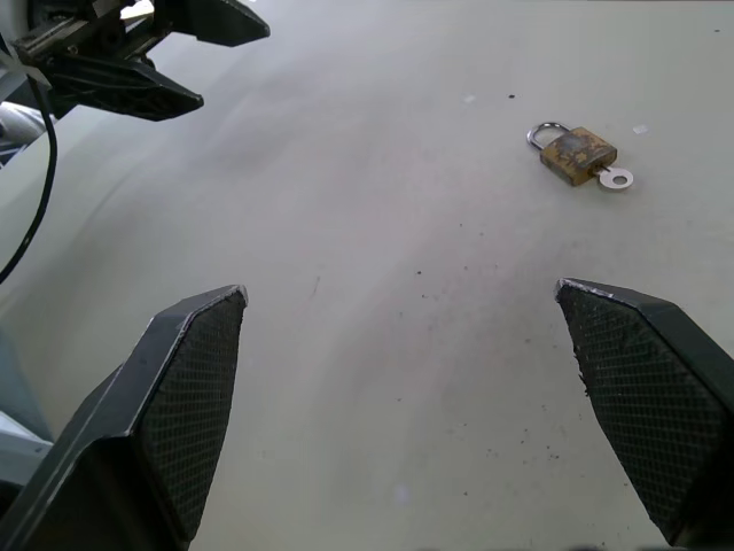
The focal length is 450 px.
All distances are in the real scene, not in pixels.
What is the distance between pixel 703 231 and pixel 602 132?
0.070 m

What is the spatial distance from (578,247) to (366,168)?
127 mm

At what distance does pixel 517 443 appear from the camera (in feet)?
0.451

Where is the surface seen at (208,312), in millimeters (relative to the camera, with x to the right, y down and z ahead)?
(-27, 7, 80)

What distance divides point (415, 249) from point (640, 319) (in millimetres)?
143

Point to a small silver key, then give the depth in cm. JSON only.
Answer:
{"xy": [616, 179], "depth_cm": 19.5}

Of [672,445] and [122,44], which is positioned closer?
[672,445]

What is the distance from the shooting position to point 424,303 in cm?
19.5

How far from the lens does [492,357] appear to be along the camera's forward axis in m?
0.166

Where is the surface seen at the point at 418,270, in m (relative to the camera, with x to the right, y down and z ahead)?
(0.026, -0.002, 0.207)

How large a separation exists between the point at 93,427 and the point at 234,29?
0.929ft

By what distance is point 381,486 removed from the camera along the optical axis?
0.505ft

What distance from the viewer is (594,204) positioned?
0.192 m

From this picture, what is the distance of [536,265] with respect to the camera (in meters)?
0.185

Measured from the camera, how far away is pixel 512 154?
0.226 metres

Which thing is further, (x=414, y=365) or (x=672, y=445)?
(x=414, y=365)

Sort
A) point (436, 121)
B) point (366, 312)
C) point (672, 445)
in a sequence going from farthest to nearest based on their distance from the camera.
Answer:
1. point (436, 121)
2. point (366, 312)
3. point (672, 445)

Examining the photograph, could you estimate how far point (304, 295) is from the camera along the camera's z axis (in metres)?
0.222
